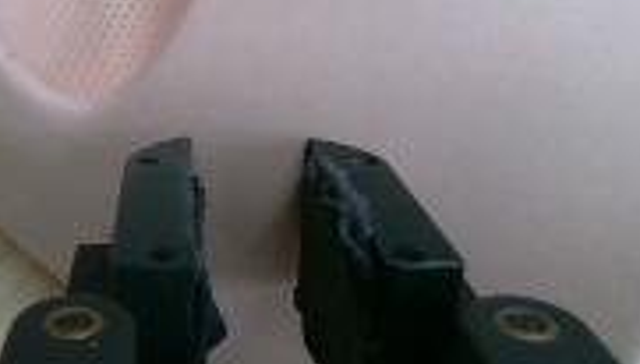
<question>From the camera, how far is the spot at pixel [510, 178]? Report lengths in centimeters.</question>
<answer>10.8</answer>
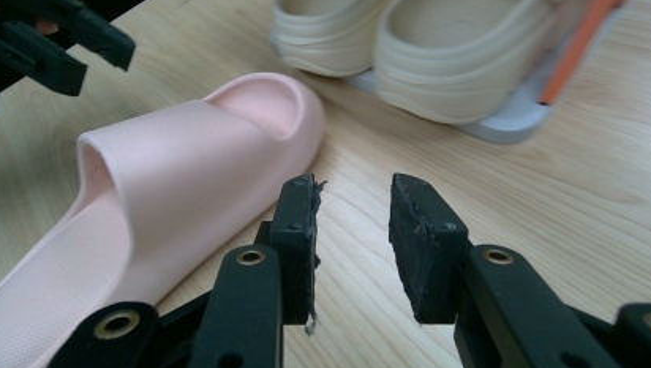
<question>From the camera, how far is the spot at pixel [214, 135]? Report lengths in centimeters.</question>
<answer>18.9</answer>
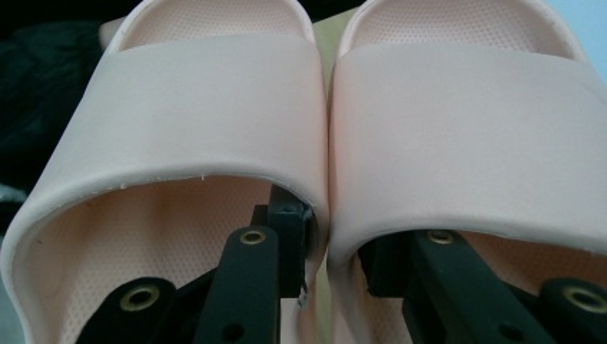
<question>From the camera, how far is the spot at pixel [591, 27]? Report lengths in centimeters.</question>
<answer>37.5</answer>
